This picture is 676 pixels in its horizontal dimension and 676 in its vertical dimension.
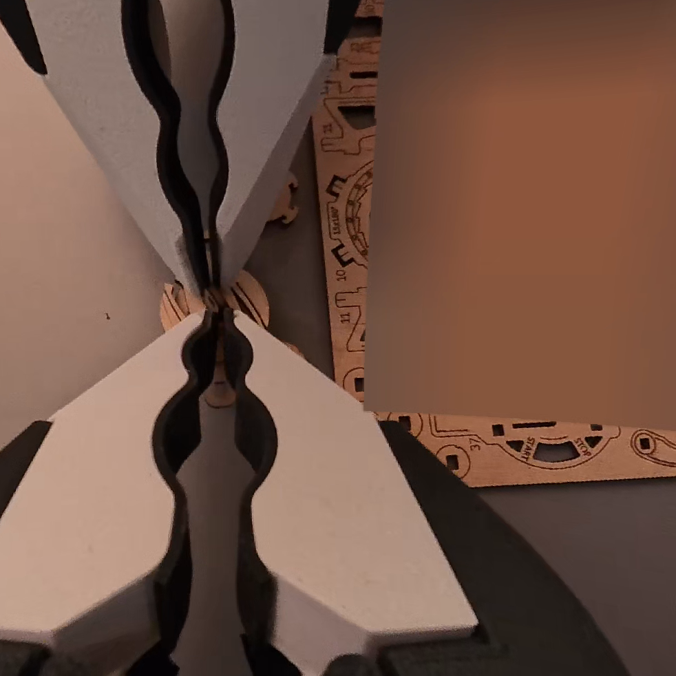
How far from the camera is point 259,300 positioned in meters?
0.167

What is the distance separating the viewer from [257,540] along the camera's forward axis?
0.238 ft

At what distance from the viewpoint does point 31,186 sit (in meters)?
0.163

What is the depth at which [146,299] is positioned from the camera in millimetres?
163

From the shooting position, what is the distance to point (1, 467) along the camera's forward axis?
0.076 metres

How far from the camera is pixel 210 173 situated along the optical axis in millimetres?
176

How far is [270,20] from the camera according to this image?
111 millimetres

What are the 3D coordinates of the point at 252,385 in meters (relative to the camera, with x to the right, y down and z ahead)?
(-0.017, 0.010, 0.103)

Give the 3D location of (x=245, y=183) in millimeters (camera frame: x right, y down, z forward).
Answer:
(-23, -35, 129)

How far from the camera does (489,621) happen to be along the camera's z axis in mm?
68

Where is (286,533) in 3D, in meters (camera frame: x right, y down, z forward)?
(-0.008, 0.027, 0.074)

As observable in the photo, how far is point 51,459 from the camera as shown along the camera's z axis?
7.9 centimetres

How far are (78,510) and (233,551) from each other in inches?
3.52
